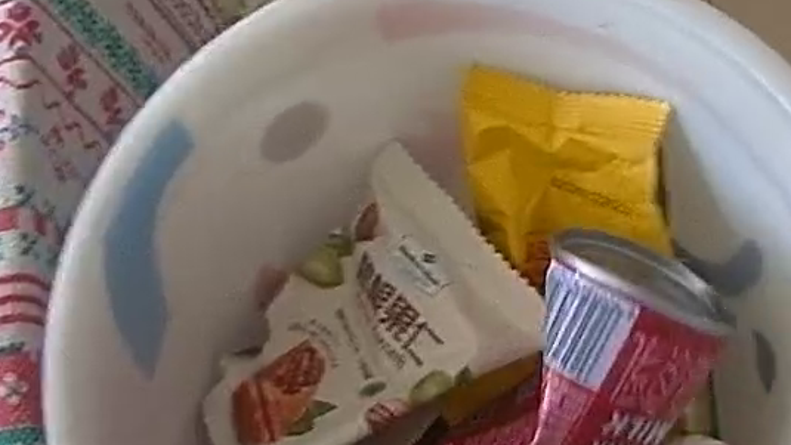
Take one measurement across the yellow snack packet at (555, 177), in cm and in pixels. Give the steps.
Actual size ≈ 5.4 cm
Edge pixels: (464, 178), (662, 176)
Apparent size = √((662 − 464)² + (178 − 176)²) = 198 px
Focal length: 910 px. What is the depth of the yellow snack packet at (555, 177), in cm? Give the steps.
Depth = focal length × actual size ÷ apparent size = 910 × 5.4 ÷ 198 = 24.8 cm
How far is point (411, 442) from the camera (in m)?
0.25
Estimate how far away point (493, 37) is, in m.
0.23
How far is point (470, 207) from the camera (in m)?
0.28
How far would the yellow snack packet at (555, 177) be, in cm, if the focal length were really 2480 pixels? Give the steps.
Depth = focal length × actual size ÷ apparent size = 2480 × 5.4 ÷ 198 = 67.6 cm
